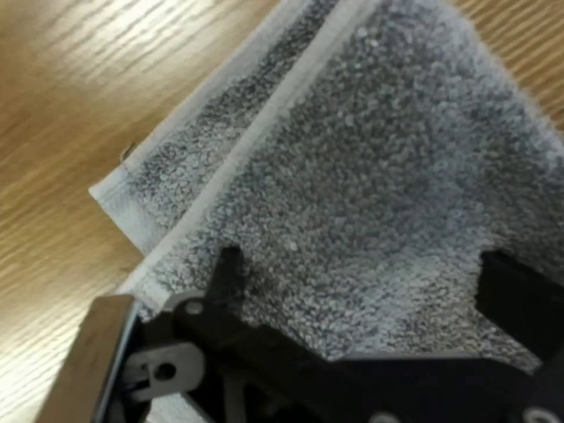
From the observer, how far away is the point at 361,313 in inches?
6.36

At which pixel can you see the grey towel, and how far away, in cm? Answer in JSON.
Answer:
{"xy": [380, 164], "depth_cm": 14.5}

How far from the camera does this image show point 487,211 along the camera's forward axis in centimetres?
14.9

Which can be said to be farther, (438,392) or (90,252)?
(90,252)

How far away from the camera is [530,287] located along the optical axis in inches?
4.92

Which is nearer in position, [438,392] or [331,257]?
[438,392]

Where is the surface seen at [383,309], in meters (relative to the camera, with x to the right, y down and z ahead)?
(0.038, 0.037, 0.160)

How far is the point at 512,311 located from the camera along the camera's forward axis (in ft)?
0.439

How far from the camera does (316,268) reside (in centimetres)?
15.8

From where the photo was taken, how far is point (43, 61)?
0.162 m

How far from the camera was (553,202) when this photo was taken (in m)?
0.142

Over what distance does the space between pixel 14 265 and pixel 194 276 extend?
8.6cm

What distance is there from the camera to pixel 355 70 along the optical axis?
137mm

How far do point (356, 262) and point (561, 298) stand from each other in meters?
0.064

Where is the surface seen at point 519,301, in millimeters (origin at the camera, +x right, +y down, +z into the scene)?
(73, 28, 131)

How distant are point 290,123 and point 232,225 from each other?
4.2 cm

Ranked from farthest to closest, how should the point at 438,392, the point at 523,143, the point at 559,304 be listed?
the point at 523,143, the point at 559,304, the point at 438,392

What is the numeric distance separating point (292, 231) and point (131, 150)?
0.070m
